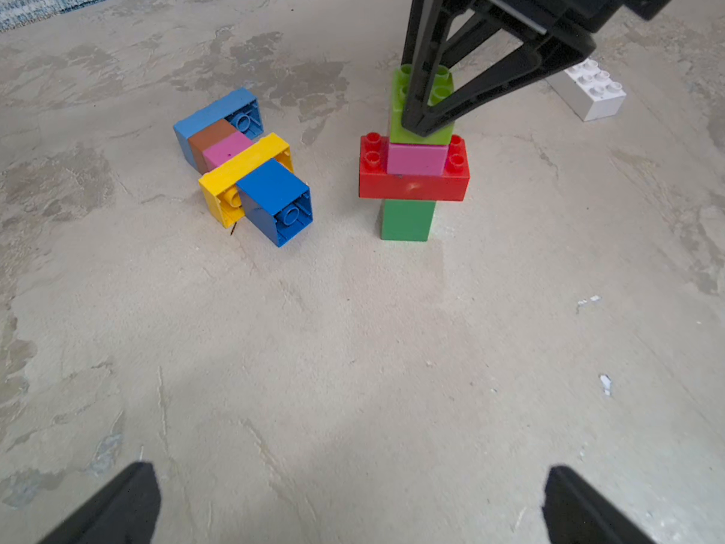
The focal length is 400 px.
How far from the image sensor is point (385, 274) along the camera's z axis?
0.254m

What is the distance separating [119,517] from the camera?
0.081 m

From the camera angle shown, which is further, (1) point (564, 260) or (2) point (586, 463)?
(1) point (564, 260)

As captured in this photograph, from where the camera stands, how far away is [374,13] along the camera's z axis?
0.423 m

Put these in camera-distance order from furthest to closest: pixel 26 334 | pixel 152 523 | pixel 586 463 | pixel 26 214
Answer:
1. pixel 26 214
2. pixel 26 334
3. pixel 586 463
4. pixel 152 523

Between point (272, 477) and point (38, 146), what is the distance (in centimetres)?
31.1

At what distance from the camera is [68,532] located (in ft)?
0.237

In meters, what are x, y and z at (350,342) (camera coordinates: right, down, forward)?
(-0.007, 0.037, 0.231)

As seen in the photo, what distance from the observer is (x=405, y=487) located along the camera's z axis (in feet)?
0.636

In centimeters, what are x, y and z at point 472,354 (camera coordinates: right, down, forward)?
(6.1, 4.3, 22.9)

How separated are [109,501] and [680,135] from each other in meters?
0.427

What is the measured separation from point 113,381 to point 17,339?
0.223 feet

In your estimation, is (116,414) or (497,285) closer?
(116,414)

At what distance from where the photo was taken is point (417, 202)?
241 millimetres

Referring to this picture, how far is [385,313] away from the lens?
0.788ft

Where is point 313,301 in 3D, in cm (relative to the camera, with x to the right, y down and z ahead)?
(-3.0, 1.6, 24.4)

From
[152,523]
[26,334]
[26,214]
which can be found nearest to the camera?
[152,523]

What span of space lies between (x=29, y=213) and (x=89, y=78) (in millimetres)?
157

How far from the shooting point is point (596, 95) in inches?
12.87

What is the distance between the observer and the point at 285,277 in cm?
25.2

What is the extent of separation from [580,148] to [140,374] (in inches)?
13.45

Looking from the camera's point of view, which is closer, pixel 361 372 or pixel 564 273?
pixel 361 372

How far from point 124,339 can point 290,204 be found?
0.123 meters
